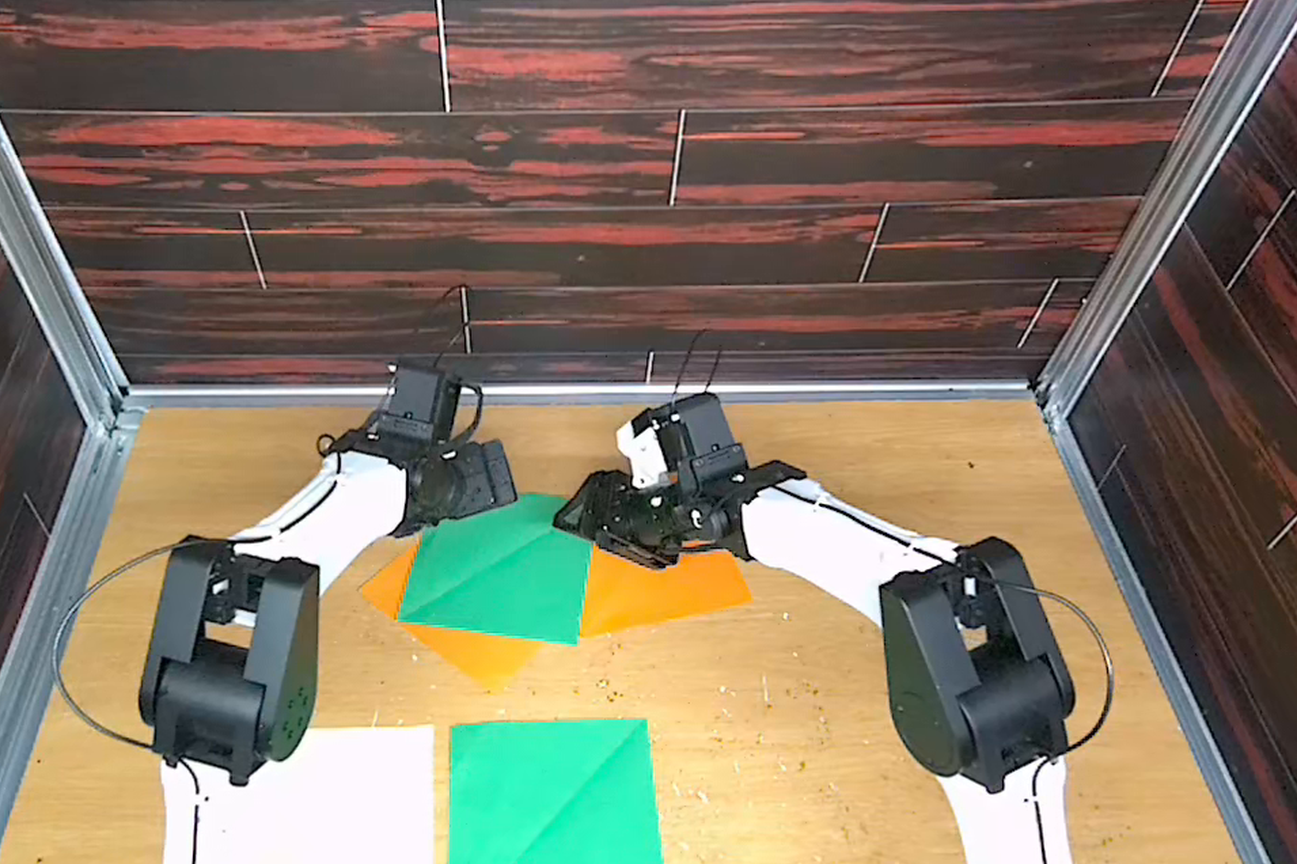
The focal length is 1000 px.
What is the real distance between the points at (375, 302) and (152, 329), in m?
0.280
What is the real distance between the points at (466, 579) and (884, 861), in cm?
48.1
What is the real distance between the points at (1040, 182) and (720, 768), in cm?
68.0
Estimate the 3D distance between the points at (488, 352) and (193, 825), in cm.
72.5
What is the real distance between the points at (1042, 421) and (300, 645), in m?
0.997
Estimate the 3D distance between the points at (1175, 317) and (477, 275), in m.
0.743
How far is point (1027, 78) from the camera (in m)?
0.939
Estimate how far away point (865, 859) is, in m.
0.878
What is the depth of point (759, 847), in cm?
88.6
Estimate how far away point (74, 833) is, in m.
0.899
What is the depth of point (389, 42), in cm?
89.7
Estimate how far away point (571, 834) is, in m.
0.892
